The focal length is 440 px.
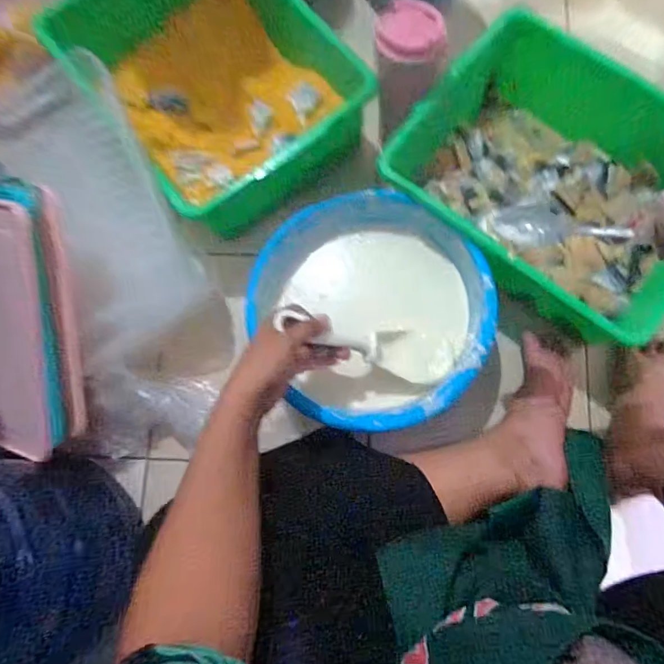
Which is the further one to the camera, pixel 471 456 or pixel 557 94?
pixel 557 94

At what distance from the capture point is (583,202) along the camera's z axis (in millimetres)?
600

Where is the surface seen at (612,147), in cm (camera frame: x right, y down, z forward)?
(40.5, -26.1, 61.1)

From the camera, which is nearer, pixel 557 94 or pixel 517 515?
pixel 517 515

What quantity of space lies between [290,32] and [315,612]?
77.5 cm

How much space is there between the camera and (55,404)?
0.529 metres

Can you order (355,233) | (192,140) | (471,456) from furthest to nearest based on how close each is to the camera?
(192,140), (355,233), (471,456)

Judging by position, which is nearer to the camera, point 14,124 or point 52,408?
point 52,408

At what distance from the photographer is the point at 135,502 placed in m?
0.603

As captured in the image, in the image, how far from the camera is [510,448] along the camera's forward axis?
50.3 centimetres

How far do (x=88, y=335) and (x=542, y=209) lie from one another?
2.001ft

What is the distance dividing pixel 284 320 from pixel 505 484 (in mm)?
314

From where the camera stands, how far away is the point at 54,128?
606 millimetres

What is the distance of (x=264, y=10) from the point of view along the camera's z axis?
73.6 centimetres

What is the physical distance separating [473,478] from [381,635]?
208 millimetres

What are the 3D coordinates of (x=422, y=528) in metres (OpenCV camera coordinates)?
(0.099, 0.212, 0.441)

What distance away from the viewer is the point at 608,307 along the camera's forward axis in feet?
1.824

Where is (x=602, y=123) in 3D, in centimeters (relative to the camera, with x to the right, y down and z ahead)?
(38.5, -29.1, 60.7)

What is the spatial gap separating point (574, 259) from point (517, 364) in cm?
16.0

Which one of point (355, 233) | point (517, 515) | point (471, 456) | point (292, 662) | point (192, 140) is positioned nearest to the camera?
point (292, 662)

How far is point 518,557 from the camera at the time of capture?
1.340ft

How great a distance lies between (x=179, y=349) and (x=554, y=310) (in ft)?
1.672

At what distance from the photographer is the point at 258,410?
416mm
